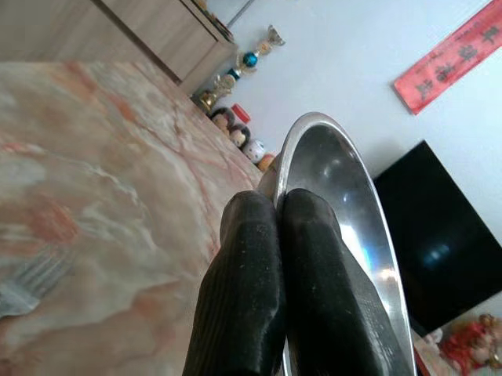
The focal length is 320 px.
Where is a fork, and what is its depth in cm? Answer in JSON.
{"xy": [23, 289], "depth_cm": 19.4}
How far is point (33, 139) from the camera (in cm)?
29.1
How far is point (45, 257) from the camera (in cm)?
21.9
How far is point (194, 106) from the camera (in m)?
0.800
